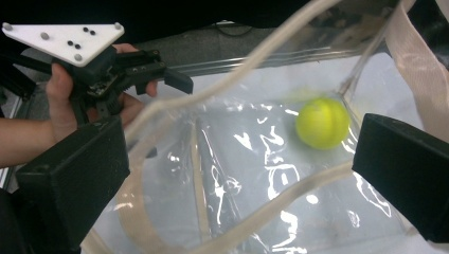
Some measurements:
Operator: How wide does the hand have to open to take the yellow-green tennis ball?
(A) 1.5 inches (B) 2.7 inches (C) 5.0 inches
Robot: B
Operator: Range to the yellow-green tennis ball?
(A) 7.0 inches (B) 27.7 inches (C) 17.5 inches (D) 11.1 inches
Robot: D
